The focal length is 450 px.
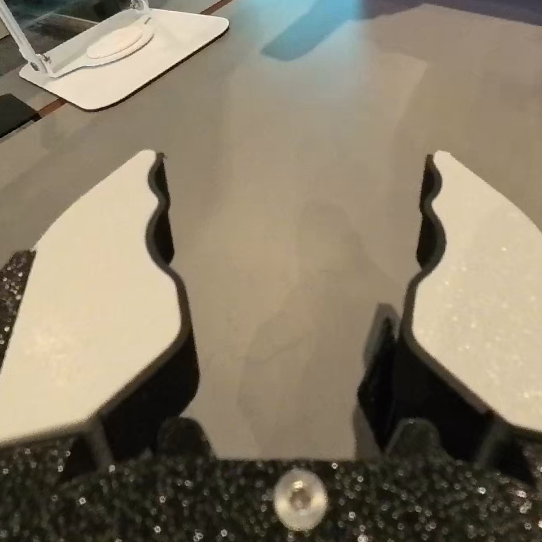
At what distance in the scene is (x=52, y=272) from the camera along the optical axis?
8.7cm

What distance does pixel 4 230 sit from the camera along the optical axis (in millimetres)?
306

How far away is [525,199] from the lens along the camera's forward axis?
19.5cm

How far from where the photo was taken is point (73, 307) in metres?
0.081

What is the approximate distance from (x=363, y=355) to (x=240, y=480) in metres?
0.128

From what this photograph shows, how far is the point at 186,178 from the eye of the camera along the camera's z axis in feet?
0.925

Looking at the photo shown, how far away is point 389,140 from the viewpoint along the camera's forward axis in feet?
0.810

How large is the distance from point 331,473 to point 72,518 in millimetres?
28

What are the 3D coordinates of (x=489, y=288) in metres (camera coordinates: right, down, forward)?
(0.039, 0.002, 0.081)

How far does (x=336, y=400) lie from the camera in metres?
0.173

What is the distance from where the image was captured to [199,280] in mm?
227

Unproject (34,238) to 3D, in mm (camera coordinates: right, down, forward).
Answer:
(-145, -23, 290)

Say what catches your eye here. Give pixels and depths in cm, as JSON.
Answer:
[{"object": "grey table", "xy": [398, 99], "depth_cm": 26.7}]
